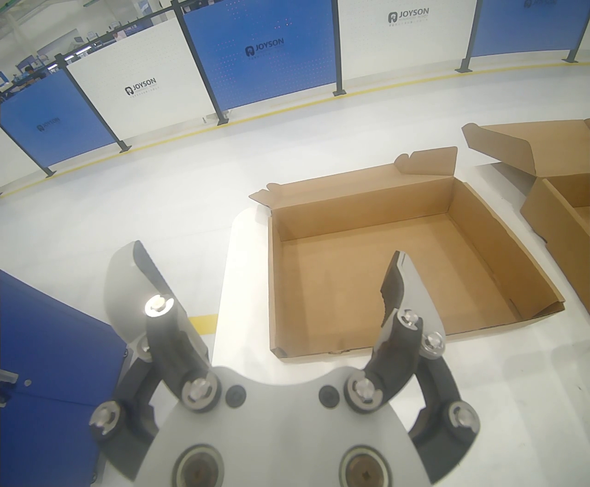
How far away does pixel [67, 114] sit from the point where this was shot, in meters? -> about 2.764 m
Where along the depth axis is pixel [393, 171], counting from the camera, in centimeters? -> about 56.1 cm
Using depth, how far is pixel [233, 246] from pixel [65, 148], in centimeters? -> about 448.5 cm
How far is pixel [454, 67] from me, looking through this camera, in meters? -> about 2.566 m
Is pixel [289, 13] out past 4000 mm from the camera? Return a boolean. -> false
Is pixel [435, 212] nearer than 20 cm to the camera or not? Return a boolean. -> false
